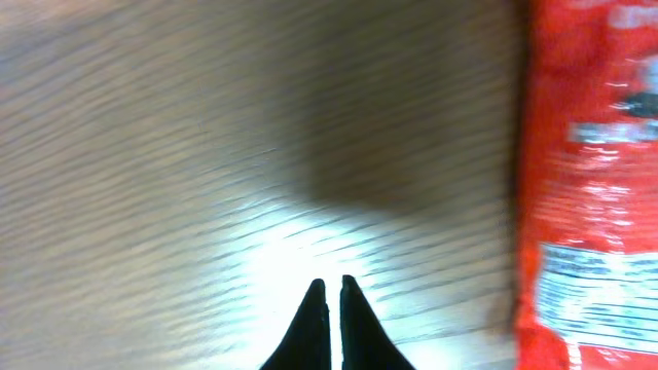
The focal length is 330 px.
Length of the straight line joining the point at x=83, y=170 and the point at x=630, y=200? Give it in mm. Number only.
212

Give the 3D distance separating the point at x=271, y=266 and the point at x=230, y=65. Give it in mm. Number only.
81

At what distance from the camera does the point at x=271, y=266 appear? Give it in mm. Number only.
139

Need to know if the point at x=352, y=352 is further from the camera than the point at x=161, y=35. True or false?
False.

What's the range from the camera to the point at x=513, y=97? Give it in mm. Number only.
118

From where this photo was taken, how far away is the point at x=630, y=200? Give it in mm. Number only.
119

